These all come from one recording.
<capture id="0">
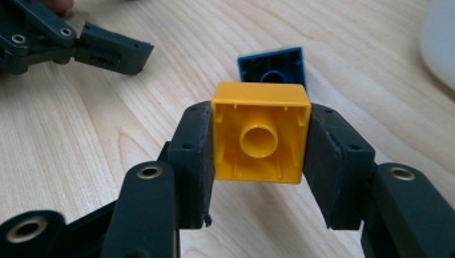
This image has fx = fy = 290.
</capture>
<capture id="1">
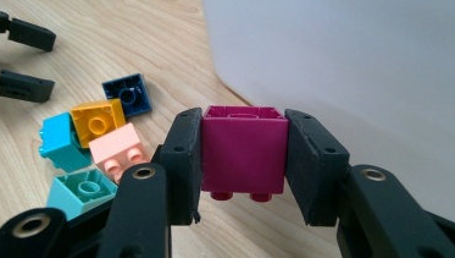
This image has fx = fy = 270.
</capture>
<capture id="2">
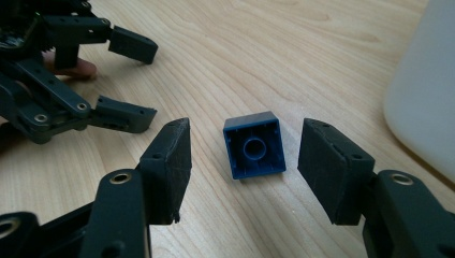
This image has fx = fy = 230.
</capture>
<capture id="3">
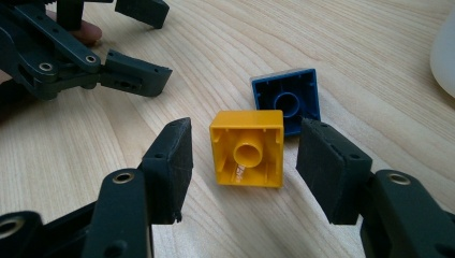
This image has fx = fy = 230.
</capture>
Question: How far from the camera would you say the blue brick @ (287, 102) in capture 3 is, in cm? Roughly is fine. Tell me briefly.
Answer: 12 cm.

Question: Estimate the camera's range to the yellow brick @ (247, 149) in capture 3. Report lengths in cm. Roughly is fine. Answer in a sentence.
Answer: The camera is 11 cm from the yellow brick @ (247, 149) in capture 3.

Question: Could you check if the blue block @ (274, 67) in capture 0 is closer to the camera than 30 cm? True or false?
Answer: true

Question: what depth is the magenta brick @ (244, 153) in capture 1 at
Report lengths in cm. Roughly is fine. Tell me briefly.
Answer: About 10 cm.

